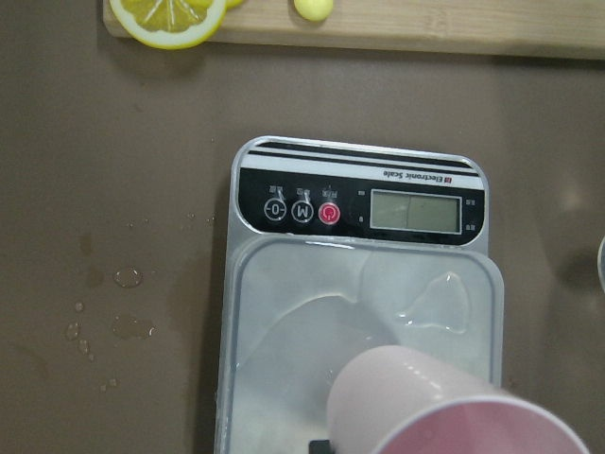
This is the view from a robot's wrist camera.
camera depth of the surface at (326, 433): 0.209 m.
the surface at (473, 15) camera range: 0.265 m.
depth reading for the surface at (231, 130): 0.249 m.
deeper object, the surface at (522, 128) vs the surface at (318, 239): The surface at (522, 128).
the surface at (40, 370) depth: 0.223 m.
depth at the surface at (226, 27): 0.235 m.
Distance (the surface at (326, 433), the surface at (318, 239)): 0.093 m.
